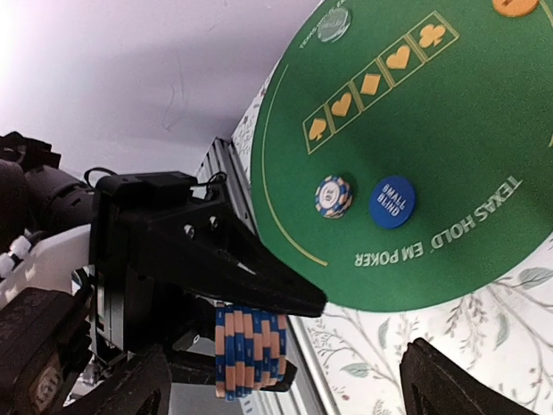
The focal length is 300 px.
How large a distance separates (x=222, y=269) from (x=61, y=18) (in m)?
0.58

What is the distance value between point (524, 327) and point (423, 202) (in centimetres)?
13.2

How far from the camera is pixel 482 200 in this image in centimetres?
19.3

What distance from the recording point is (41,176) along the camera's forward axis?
15.8 centimetres

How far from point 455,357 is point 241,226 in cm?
18.4

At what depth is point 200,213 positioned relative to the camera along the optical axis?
13.8 centimetres

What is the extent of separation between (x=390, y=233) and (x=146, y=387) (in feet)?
0.75

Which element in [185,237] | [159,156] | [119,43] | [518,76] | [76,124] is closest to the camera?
[185,237]

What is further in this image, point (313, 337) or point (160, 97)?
point (160, 97)

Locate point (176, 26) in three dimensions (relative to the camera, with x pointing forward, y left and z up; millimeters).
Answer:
(469, 185, 330)

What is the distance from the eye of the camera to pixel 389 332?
9.19 inches

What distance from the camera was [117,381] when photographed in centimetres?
6.7

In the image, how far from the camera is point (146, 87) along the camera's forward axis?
0.53m

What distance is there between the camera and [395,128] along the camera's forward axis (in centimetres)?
27.4

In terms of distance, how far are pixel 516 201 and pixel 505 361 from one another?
0.372ft

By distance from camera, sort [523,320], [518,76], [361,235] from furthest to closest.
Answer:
[361,235], [518,76], [523,320]

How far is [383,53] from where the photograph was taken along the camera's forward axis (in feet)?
1.00

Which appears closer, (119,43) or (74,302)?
(74,302)

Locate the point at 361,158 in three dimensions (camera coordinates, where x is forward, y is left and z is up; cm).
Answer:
(30.3, -8.8, 5.1)

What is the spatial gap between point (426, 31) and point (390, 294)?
0.878ft

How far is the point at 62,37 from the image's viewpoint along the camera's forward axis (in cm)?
40.3

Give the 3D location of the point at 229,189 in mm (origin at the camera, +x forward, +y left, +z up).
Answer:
(530, 82, 31)

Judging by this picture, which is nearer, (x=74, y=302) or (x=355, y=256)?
(x=74, y=302)
